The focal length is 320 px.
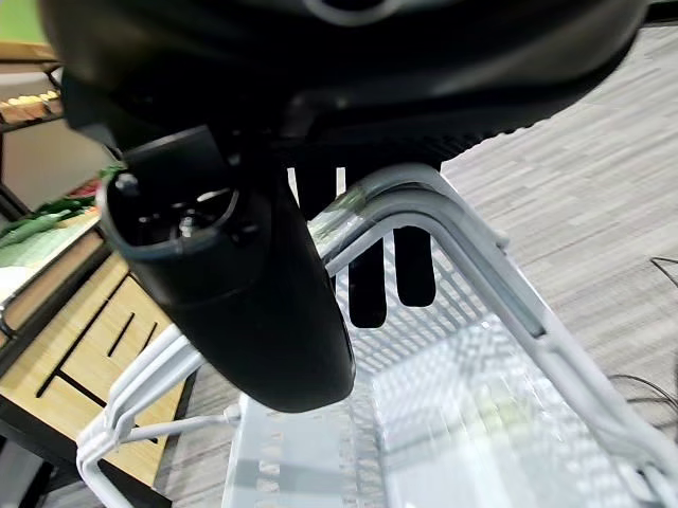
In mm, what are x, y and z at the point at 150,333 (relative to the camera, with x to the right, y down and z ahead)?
(-675, 249, 1147)

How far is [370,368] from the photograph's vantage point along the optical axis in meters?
0.39

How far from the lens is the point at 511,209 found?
1.34 meters

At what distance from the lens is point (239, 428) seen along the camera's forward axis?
28.0 cm

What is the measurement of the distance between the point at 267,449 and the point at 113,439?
0.490 ft

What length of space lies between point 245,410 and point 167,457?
0.96 meters

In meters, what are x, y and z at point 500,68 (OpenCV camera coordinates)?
(0.023, -0.028, 0.046)

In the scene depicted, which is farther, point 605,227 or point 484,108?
point 605,227

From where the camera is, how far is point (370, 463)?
1.080 ft

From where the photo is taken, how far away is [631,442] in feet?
0.31

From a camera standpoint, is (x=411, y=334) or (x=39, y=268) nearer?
(x=411, y=334)

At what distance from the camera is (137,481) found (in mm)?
850

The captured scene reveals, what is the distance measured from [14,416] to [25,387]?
6.7cm

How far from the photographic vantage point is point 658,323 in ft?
2.40

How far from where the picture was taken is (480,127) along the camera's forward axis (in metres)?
0.06

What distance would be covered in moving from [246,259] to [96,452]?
0.678 feet

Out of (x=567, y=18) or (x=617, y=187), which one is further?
(x=617, y=187)
